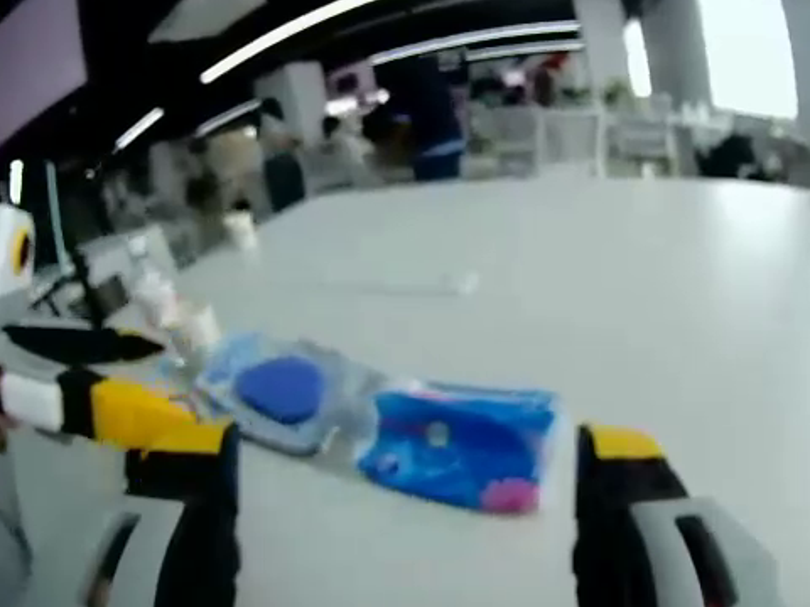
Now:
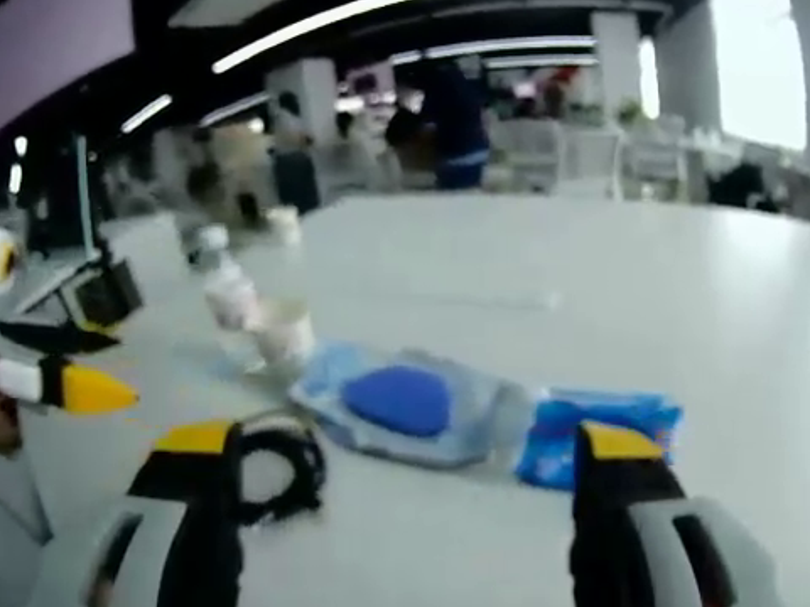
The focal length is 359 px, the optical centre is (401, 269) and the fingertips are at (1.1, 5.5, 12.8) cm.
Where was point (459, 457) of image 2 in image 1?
[310, 445]
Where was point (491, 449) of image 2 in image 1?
[328, 438]
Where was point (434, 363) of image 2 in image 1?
[320, 353]
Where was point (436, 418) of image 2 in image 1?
[307, 408]
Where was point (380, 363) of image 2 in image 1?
[274, 353]
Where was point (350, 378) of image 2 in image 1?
[246, 368]
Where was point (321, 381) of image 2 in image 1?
[223, 372]
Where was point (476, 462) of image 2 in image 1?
[318, 451]
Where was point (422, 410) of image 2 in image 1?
[298, 400]
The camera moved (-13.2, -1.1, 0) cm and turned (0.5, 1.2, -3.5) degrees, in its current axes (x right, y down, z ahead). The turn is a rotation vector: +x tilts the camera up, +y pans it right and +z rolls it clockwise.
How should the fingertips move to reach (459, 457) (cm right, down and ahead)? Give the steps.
In image 1: (310, 445)
Lens distortion: too large to triangulate
Estimated depth ≈ 25.1 cm
Right of the camera ≈ 4.6 cm
Down from the camera ≈ 14.8 cm
Offset = (right, down, depth) − fingertips = (4.6, 14.8, 25.1) − (1.1, 5.5, 12.8) = (3.5, 9.3, 12.3) cm
If I closed now, would that point be between the fingertips? no
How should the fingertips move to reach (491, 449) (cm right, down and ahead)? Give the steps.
In image 1: (328, 438)
Lens distortion: too large to triangulate
Estimated depth ≈ 25.0 cm
Right of the camera ≈ 7.1 cm
Down from the camera ≈ 14.1 cm
Offset = (right, down, depth) − fingertips = (7.1, 14.1, 25.0) − (1.1, 5.5, 12.8) = (6.0, 8.6, 12.2) cm
If I closed now, would that point be between the fingertips? no
